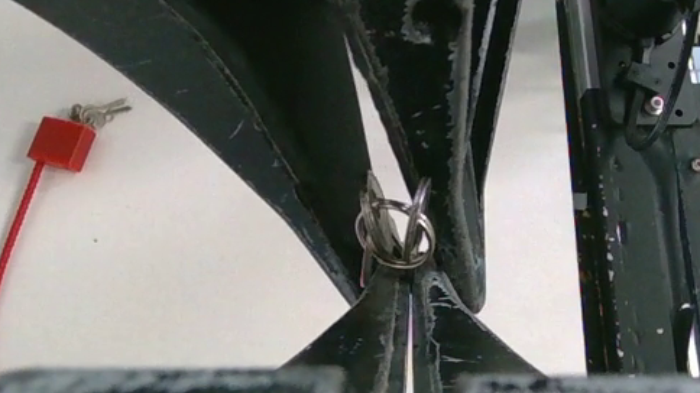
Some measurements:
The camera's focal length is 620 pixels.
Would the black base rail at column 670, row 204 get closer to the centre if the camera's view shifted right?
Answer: Yes.
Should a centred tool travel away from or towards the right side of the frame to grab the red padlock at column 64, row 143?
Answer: Away from.
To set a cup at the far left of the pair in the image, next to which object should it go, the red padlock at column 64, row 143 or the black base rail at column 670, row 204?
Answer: The red padlock.
